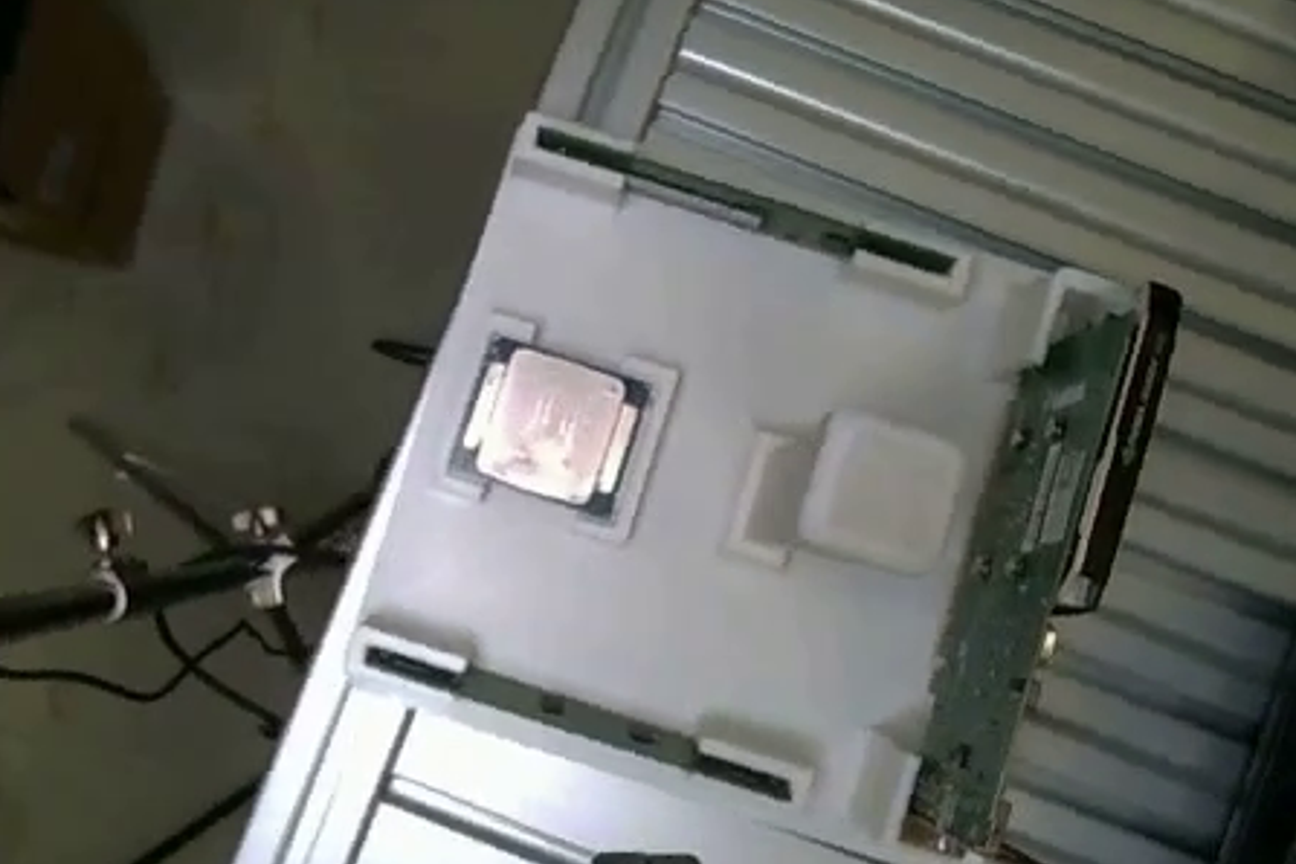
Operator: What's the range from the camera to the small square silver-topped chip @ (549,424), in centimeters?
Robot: roughly 35.5 cm
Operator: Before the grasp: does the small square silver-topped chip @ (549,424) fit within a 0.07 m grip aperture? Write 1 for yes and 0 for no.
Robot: 1
